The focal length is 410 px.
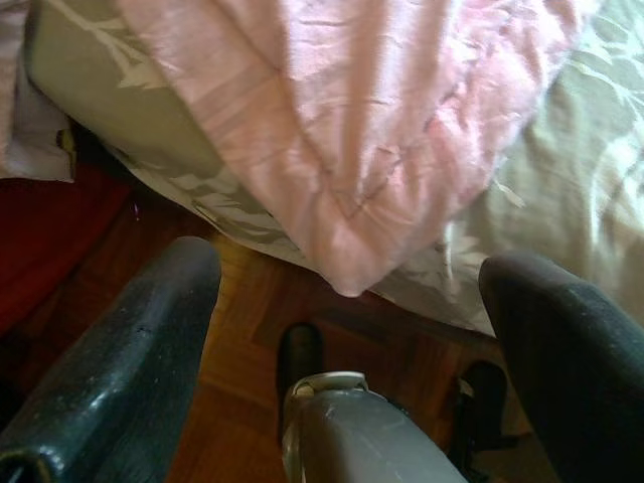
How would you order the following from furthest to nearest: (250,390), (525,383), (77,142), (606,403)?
1. (250,390)
2. (77,142)
3. (525,383)
4. (606,403)

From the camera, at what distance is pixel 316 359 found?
2.045 feet

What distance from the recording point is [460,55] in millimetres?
229

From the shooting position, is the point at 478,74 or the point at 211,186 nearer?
the point at 478,74

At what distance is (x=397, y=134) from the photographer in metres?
0.227

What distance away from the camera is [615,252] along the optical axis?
0.253 m

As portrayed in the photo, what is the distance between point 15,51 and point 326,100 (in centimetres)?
18.7

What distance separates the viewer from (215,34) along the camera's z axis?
8.84 inches

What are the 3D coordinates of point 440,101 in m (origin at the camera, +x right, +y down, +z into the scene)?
(0.066, -0.080, 0.228)

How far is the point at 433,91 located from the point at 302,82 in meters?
0.074

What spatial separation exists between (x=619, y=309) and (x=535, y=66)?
0.217 metres

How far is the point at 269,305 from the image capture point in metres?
0.655

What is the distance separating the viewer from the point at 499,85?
0.232m

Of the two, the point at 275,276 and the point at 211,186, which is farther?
the point at 275,276

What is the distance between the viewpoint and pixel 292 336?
25.10 inches

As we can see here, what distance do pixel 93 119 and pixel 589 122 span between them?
1.066 ft

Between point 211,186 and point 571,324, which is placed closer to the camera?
point 571,324

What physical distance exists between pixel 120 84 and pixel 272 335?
47.4 centimetres

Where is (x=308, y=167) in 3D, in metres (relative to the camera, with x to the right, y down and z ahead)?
(-0.009, -0.044, 0.240)

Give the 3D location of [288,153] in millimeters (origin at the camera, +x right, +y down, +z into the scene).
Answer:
(-21, -53, 240)

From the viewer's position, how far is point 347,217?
0.246 meters

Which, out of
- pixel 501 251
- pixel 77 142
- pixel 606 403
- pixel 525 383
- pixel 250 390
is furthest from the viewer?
pixel 250 390

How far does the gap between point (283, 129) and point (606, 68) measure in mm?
212
